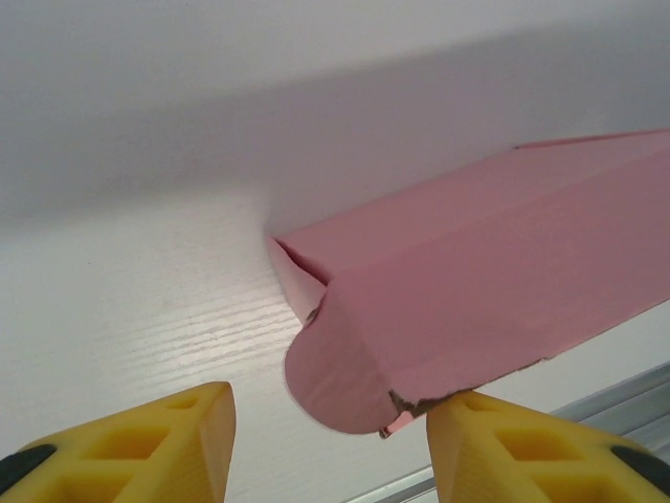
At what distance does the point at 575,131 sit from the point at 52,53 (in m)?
0.278

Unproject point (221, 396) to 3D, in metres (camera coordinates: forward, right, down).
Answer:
(0.083, -0.022, 0.029)

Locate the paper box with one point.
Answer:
(492,283)

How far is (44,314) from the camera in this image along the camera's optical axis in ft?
0.565

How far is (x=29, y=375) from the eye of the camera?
0.175m

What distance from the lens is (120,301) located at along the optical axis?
182 mm

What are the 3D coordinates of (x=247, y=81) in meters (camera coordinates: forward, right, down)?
(0.182, -0.037, -0.076)

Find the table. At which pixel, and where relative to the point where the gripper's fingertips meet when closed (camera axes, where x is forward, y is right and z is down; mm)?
(157,335), offset (97, -83, 5)

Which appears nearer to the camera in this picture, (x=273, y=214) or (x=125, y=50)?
(x=125, y=50)

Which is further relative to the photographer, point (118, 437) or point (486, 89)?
point (486, 89)

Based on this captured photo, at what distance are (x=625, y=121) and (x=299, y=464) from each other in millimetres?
299

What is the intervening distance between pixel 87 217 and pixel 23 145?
0.035 metres

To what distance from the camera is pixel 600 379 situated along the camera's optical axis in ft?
1.023

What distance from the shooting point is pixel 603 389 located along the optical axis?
1.034 feet

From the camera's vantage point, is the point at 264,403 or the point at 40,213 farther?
the point at 264,403

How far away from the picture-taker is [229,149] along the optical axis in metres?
0.185

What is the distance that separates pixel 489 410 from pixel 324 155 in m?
0.149

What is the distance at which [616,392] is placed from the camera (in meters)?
0.316

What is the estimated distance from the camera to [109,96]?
0.165m
